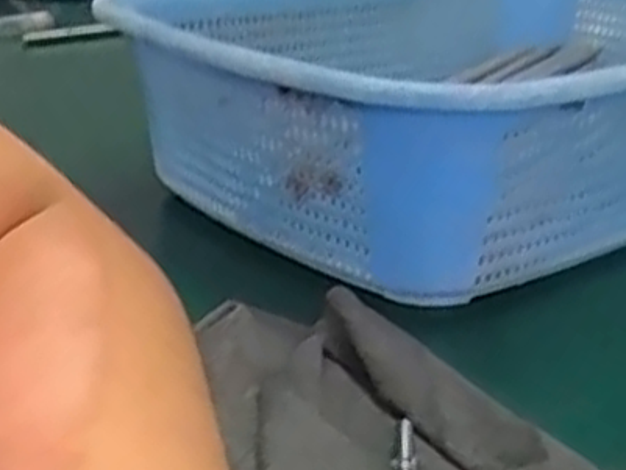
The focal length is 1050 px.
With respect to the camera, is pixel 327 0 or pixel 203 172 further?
pixel 327 0

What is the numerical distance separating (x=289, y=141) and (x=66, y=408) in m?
0.180

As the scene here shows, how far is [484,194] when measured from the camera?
355 millimetres

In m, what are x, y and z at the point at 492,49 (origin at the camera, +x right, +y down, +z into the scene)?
(0.096, -0.100, 0.557)

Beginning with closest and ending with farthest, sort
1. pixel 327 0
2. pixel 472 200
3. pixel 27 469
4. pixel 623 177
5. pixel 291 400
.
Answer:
pixel 27 469, pixel 291 400, pixel 472 200, pixel 623 177, pixel 327 0

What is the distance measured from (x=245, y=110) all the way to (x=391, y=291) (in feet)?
0.278

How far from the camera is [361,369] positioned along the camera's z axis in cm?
32.7

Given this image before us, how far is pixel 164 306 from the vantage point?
27.5 cm

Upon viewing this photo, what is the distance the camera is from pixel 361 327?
0.336m

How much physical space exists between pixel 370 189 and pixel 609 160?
3.67 inches

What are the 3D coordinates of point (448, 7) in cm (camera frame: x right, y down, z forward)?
(7.6, -12.7, 58.4)

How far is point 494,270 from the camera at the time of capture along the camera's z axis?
0.380 meters

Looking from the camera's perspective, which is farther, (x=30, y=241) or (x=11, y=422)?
(x=30, y=241)

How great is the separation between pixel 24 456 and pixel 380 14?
400 mm

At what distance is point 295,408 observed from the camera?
30.6 cm

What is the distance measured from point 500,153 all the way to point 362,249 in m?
0.067

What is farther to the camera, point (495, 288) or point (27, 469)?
point (495, 288)

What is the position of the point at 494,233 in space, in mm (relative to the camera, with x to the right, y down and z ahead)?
(65, -1, 374)

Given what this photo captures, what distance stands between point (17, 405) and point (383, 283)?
18.7 cm

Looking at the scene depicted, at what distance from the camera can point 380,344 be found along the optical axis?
1.085 feet

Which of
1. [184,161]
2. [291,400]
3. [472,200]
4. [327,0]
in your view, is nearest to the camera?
[291,400]

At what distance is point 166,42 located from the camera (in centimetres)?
40.0

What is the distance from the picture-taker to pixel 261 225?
0.417 m
